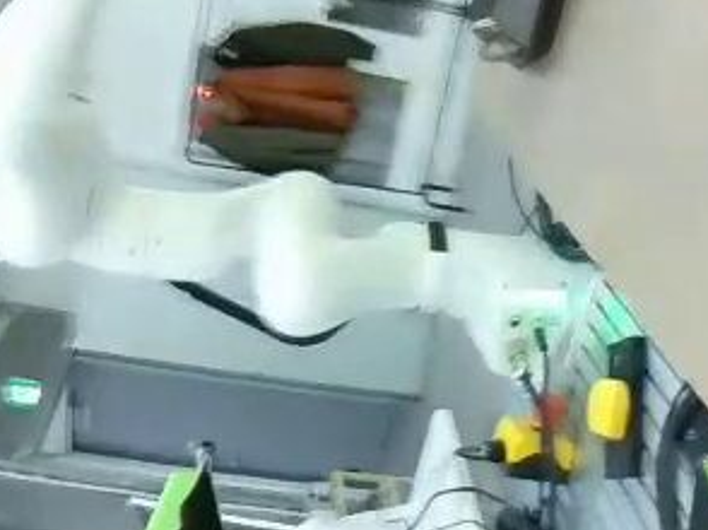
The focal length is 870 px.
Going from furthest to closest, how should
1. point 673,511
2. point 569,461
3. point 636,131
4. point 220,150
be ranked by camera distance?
point 220,150
point 569,461
point 673,511
point 636,131

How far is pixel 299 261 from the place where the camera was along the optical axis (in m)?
1.02

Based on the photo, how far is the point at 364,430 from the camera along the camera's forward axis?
16.152 feet

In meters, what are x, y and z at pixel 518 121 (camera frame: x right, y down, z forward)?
(0.178, -0.156, 0.928)

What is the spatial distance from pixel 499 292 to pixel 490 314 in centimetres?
3.2

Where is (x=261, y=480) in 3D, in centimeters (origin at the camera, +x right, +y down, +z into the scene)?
(-53.8, 122.2, 484.8)

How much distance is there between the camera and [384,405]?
16.075 ft

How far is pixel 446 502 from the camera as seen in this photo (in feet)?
3.96

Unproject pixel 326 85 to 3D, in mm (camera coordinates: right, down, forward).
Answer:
(-140, -863, 4148)

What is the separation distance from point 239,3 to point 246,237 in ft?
11.05

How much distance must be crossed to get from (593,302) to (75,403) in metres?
4.26

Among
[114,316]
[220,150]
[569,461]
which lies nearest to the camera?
[569,461]

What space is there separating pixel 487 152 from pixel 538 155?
3.31 meters

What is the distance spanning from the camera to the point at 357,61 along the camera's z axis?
426.0cm

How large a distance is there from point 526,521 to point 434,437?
41.1 centimetres

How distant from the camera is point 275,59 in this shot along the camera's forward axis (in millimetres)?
4123

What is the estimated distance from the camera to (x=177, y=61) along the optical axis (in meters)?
4.23

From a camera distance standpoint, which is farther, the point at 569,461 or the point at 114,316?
the point at 114,316

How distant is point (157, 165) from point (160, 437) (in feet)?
5.11

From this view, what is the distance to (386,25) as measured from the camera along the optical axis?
4.24 meters

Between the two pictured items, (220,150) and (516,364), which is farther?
(220,150)

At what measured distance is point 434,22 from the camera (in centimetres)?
425.0

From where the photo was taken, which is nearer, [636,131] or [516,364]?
[636,131]
